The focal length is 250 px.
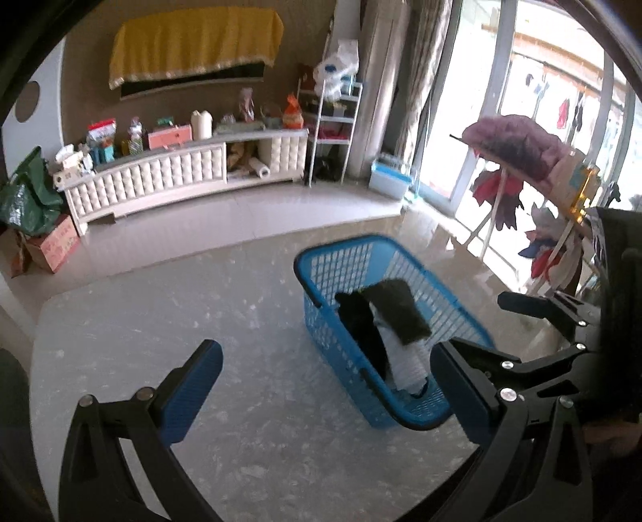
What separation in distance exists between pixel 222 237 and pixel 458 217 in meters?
1.716

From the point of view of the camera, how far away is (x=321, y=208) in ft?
4.911

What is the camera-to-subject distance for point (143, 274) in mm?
393

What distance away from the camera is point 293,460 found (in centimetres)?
22.6

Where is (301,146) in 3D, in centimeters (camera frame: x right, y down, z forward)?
(-15.5, -84.0, 152.0)

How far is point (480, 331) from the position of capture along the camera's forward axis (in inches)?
9.79

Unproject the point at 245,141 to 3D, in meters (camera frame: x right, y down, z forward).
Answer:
(-0.555, -0.908, 1.516)

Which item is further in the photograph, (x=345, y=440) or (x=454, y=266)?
(x=454, y=266)

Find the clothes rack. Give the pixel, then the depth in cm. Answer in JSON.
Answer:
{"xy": [500, 194], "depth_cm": 69.8}

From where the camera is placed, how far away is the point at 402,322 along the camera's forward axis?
25.3cm

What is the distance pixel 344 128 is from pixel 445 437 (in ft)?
6.061

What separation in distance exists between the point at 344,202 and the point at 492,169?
1.037 metres

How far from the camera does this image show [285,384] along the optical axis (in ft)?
0.992

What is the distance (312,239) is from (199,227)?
36.30 inches

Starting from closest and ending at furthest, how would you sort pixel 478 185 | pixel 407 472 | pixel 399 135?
pixel 407 472 < pixel 478 185 < pixel 399 135

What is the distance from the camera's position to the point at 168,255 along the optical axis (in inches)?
39.69

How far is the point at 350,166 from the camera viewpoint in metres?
1.822

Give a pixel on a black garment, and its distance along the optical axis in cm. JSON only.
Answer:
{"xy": [361, 329], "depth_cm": 31.6}

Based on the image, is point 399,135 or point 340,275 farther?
point 399,135
